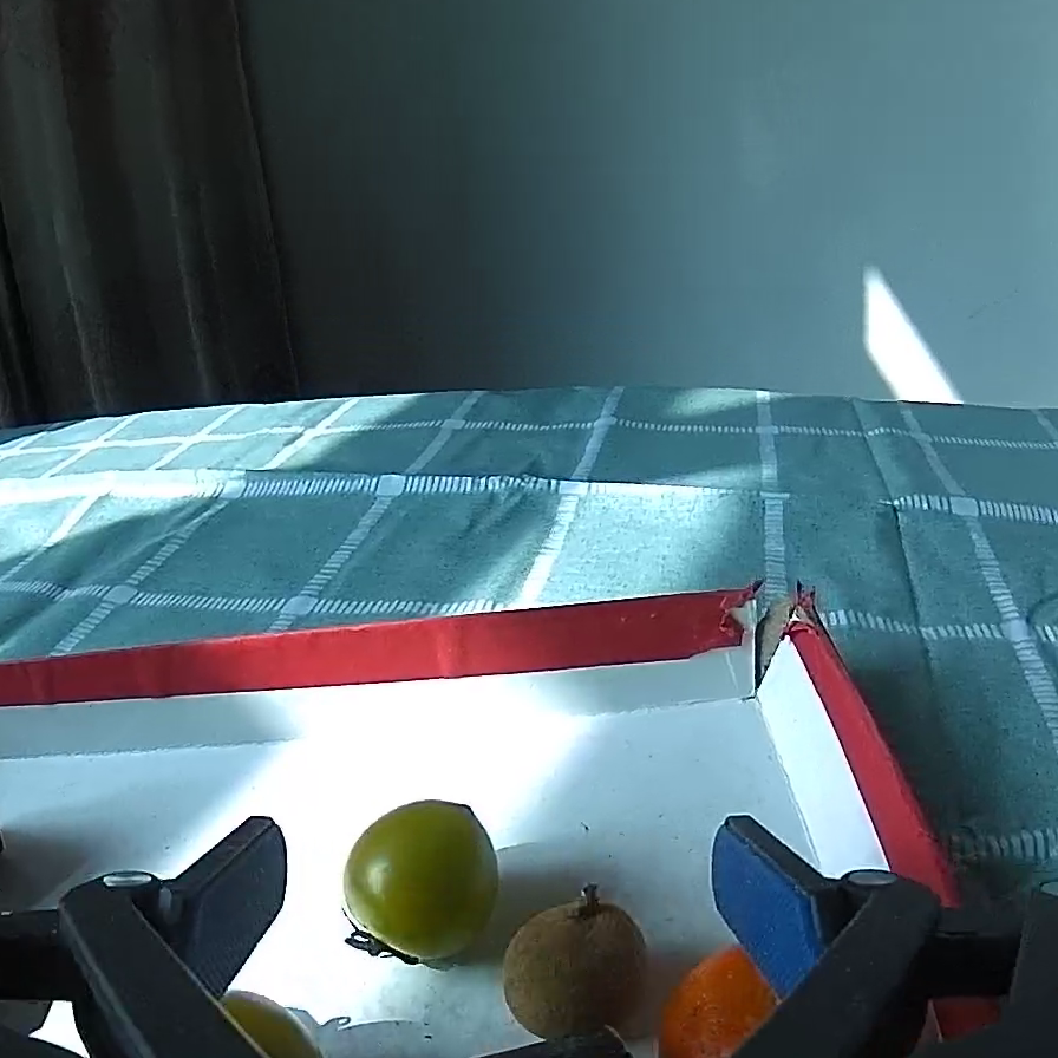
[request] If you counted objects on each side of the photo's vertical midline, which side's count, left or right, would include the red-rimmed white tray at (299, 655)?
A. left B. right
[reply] A
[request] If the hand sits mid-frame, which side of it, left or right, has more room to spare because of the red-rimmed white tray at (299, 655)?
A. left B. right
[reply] B
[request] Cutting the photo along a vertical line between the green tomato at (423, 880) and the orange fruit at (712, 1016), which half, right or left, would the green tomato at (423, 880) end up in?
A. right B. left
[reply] B
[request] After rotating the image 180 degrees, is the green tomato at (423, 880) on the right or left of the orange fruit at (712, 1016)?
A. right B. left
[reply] A
